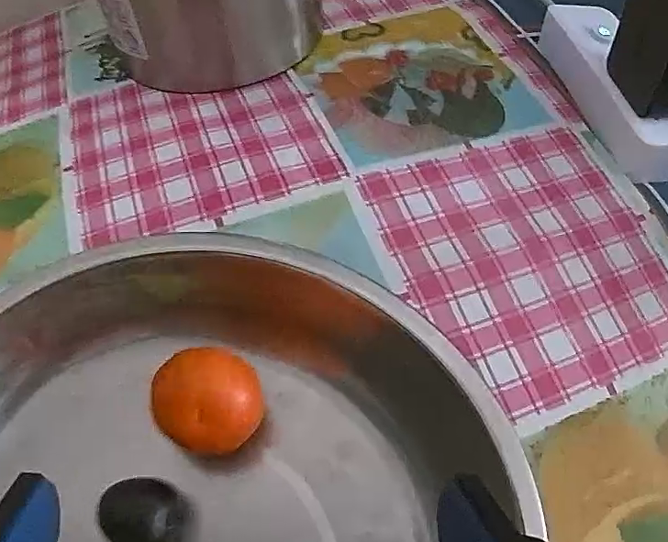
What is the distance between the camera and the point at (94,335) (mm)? 200 millimetres.
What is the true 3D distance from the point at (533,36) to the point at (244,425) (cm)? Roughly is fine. 29 centimetres.
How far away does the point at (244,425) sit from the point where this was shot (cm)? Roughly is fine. 17 centimetres.
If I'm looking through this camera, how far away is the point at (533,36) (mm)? 316 millimetres.
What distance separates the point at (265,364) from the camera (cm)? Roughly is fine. 20 centimetres.
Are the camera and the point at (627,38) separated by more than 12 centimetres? Yes.
